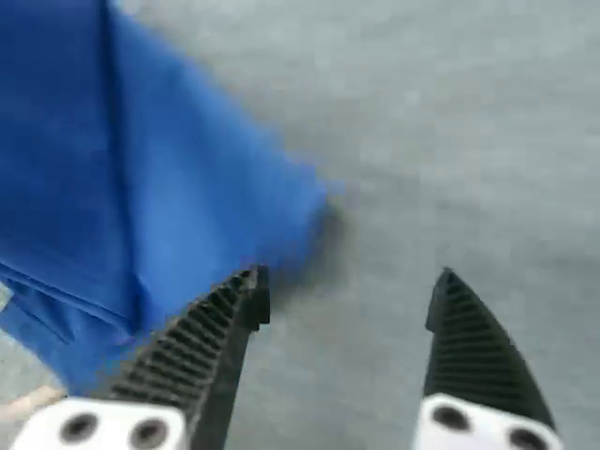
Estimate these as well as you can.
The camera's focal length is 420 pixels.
need distance the surface at column 472, row 160 to the surface at column 355, row 396
5.8 in

Distance between the surface at column 40, row 397 and the surface at column 286, row 396 please
6.2 in

What distance separates the surface at column 422, row 302 from the camera?
9.3 in

What is the depth value of the surface at column 212, row 52?
10.2 in

